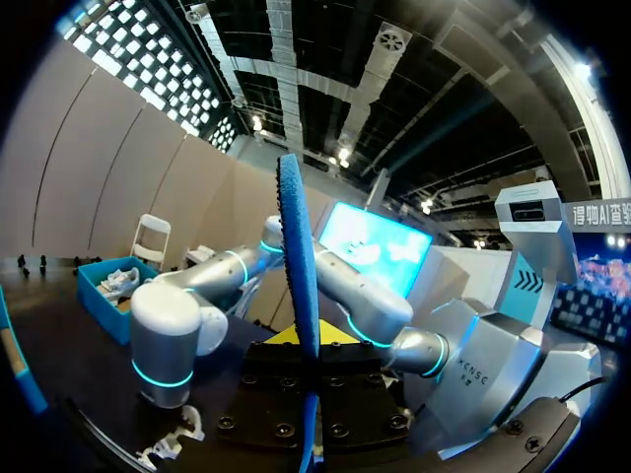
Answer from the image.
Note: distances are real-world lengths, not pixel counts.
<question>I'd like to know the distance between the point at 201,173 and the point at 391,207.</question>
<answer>282.9 inches</answer>
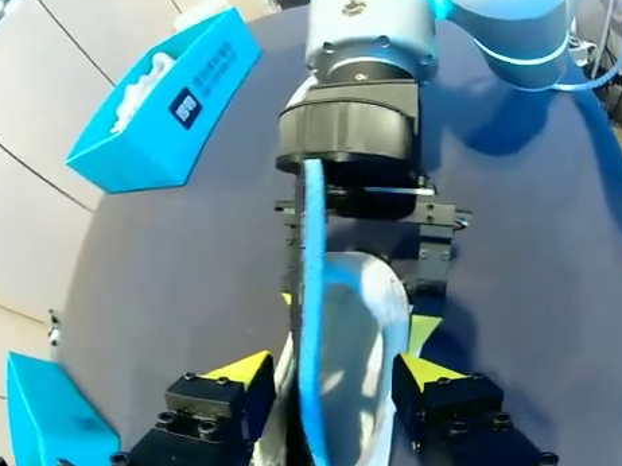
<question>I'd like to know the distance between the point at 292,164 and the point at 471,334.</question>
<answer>7.8 inches</answer>
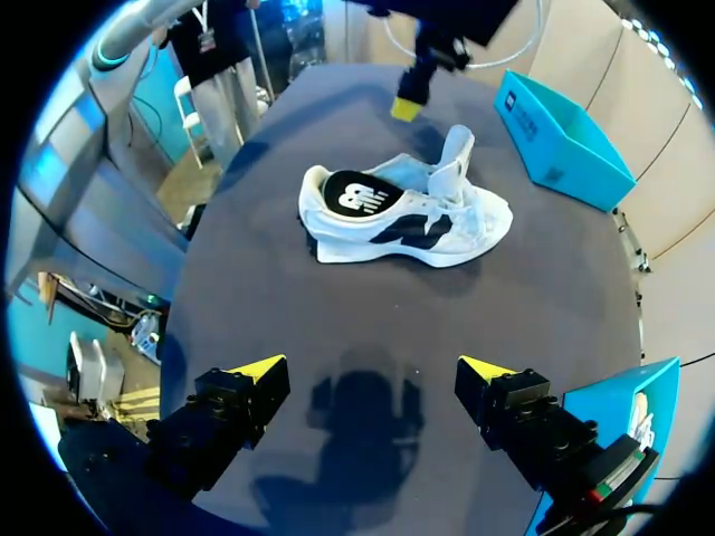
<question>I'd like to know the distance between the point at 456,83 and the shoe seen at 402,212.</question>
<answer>28.1 inches</answer>
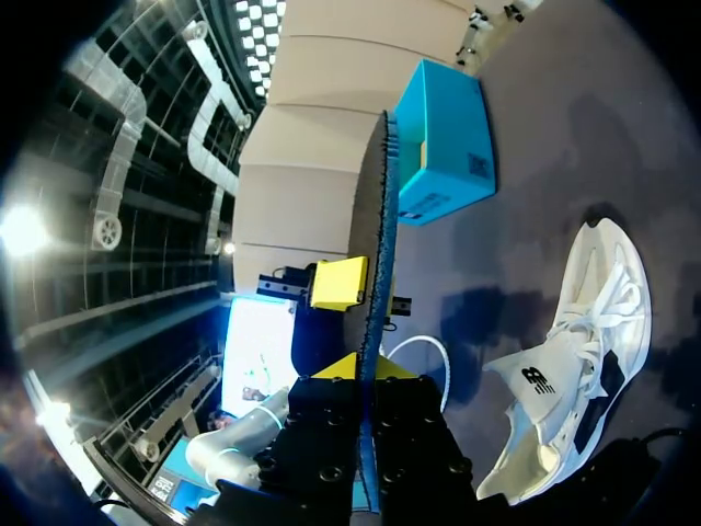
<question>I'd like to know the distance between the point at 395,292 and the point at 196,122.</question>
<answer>250.0 inches</answer>
